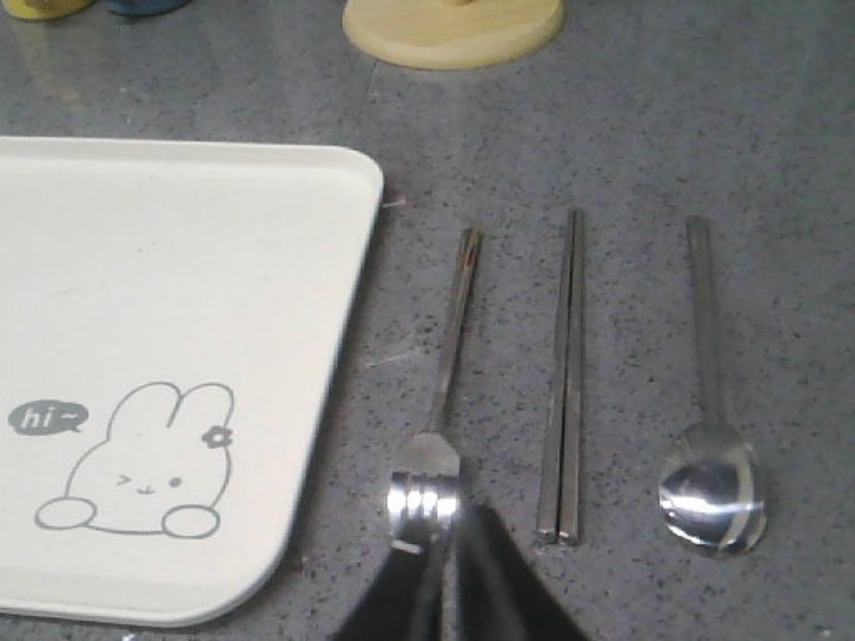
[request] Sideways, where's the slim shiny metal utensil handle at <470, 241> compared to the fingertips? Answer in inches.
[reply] right: 0.4in
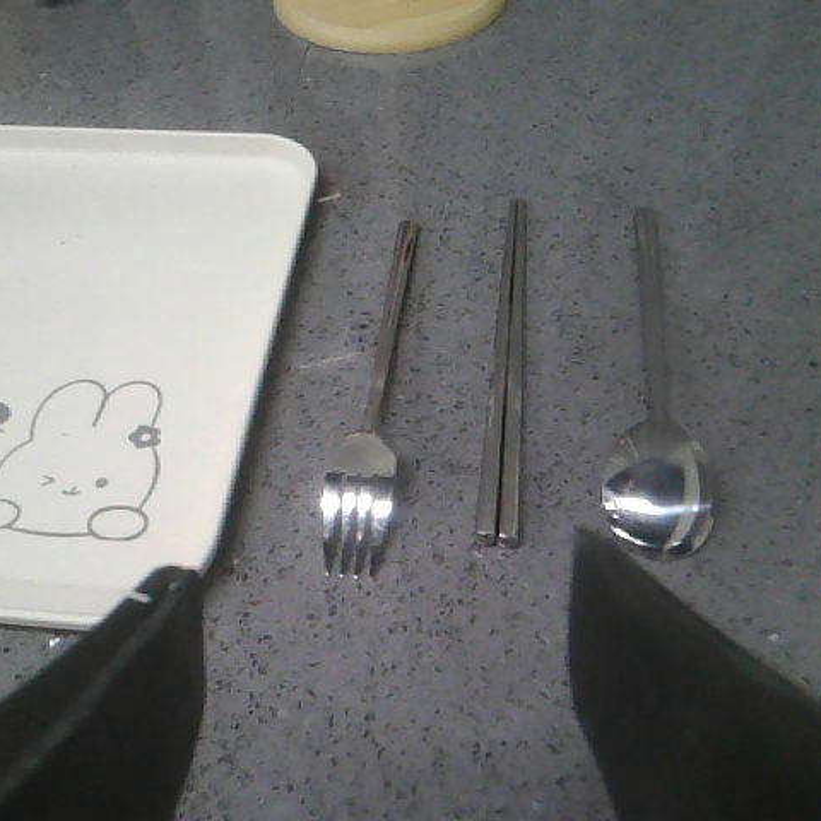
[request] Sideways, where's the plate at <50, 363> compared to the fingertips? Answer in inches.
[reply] left: 5.3in
